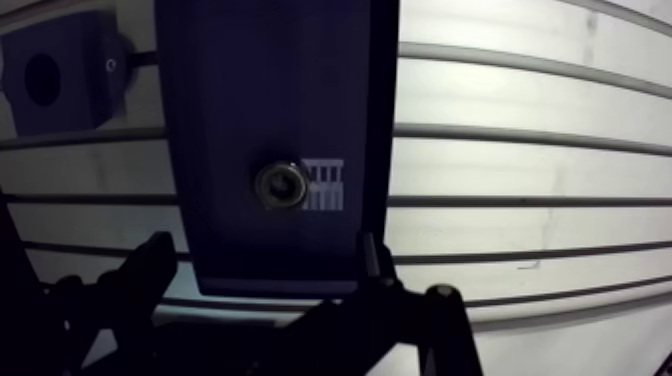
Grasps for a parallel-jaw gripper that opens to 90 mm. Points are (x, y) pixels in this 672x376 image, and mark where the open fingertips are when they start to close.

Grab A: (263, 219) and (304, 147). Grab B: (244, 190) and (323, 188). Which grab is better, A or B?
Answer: B

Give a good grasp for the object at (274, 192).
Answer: [[238, 186], [329, 184]]

